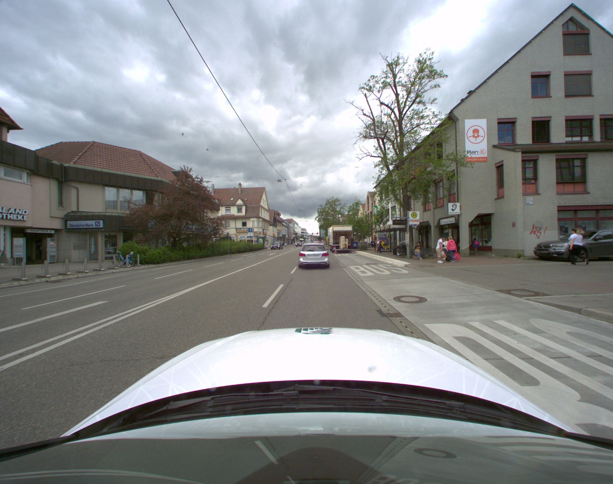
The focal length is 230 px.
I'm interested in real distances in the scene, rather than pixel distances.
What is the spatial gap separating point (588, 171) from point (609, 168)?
122cm

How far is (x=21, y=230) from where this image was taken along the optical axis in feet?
64.5

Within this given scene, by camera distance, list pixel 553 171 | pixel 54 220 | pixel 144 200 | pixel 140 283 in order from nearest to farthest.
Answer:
pixel 140 283 → pixel 553 171 → pixel 54 220 → pixel 144 200

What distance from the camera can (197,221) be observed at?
76.2 feet

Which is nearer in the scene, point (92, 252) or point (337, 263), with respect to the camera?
point (337, 263)

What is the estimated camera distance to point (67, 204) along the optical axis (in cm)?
1972

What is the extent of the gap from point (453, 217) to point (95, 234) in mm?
30892

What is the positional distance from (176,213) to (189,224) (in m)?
3.48

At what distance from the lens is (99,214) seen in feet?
63.9

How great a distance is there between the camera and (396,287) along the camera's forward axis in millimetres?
7230

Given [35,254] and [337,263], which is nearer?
[337,263]

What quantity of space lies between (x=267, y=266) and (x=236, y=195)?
47.1 metres

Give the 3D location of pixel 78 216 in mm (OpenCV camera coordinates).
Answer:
(-19704, -2054, 19423)

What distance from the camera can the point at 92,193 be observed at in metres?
20.6

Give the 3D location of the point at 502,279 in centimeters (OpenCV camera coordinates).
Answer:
(640, 128, 764)

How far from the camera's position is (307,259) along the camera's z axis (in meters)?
12.5

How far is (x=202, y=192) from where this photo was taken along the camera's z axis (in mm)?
20375

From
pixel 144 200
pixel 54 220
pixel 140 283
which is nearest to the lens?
pixel 140 283

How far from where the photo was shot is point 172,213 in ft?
64.0

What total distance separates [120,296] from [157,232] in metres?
13.4

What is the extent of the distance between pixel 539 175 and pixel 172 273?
22.7 meters

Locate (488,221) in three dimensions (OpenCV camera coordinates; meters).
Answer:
(15.43, -1.66, 19.98)

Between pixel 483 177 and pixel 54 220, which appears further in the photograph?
pixel 54 220
